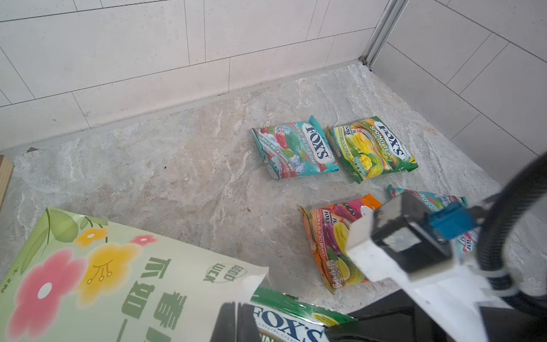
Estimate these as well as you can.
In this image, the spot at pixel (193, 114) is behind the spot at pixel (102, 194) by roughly 14.7 cm.
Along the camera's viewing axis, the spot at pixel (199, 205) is 41.1 cm out.
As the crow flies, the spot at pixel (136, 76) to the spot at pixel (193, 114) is 13.6 cm.
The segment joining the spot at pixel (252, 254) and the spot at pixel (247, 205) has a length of 8.2 cm.
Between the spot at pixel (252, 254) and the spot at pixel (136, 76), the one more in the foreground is the spot at pixel (252, 254).
